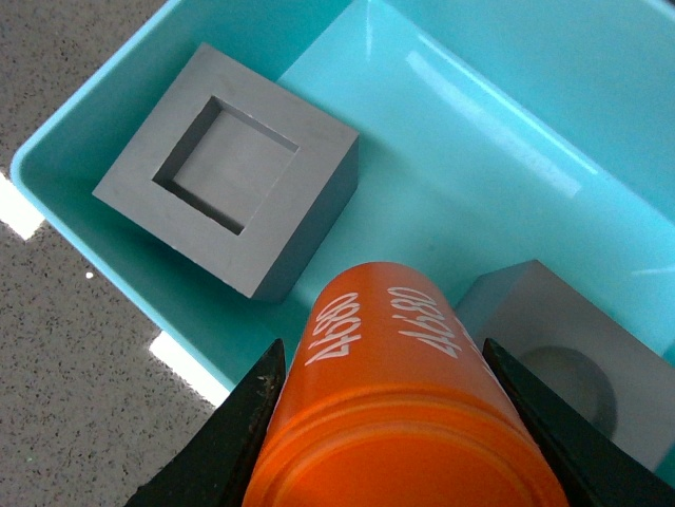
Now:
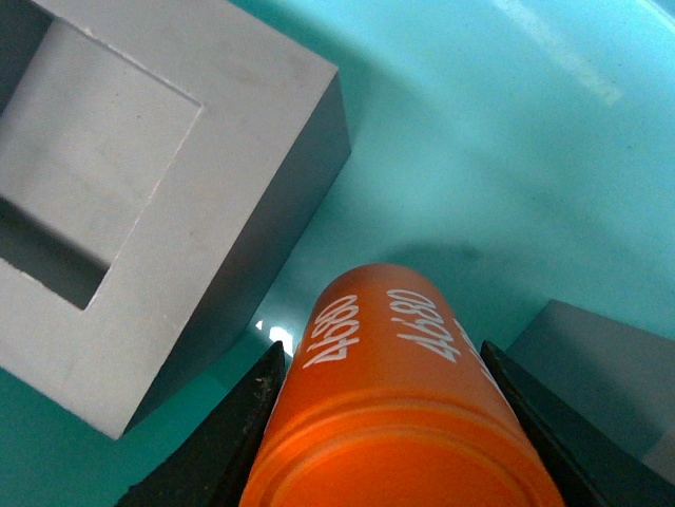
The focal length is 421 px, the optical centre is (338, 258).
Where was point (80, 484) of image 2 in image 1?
[219, 336]
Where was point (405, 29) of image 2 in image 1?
[388, 119]
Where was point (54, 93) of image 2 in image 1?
[219, 142]
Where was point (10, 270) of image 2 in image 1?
[203, 218]
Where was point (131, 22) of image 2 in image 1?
[268, 112]
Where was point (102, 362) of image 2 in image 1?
[247, 260]
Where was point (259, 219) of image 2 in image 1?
[321, 199]
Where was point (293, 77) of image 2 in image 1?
[340, 136]
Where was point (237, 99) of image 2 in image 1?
[315, 145]
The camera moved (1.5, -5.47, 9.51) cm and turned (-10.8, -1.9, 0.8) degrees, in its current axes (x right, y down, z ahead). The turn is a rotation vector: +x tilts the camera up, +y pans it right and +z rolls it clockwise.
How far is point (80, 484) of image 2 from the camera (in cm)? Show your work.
In image 1: (219, 336)
Lens distortion: small
With the camera's turn undone = (219, 336) rotated by (10.8, 1.9, -0.8) degrees = (236, 257)
Shift in y = 257 - 484 = -227 px
Pixels from centre = 257 - 258 = -1 px
Depth = (focal length × move down - pixels from centre × move ahead) / shift = (421 × (-5.47) - (-1) × 9.51) / (-227) = (-2302.87 - (-9.51)) / (-227) = -2293.36 / (-227) = 10.1 cm
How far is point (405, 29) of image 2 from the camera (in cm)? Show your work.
In image 1: (388, 119)
Lens distortion: small
With the camera's turn undone = (388, 119) rotated by (10.8, 1.9, -0.8) degrees = (405, 22)
Shift in y = 22 - 29 = -7 px, too small to triangulate
Estimated depth ≈ 15.8 cm
